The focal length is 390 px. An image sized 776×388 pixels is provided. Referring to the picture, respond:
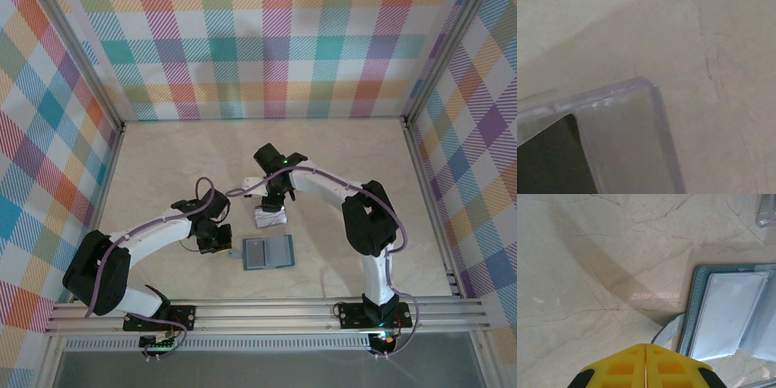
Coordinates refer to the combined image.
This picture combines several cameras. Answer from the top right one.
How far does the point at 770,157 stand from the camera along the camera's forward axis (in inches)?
6.12

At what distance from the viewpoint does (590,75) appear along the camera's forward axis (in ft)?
0.467

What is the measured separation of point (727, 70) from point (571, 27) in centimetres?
5.9

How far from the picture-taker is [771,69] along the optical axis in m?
0.153

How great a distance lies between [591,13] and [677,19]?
3.1 centimetres

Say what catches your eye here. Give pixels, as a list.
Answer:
- clear tray [640, 125]

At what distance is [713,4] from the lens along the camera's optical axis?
0.148 m

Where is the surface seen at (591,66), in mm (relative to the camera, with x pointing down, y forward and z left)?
(-10, 142, 20)

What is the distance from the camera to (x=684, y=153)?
0.149 metres

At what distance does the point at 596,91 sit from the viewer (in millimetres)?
143

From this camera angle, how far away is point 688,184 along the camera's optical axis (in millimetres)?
150

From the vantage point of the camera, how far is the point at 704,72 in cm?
14.9

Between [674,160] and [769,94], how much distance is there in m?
0.046

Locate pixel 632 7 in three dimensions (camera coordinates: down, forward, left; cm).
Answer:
(-3.1, 14.3, 0.5)
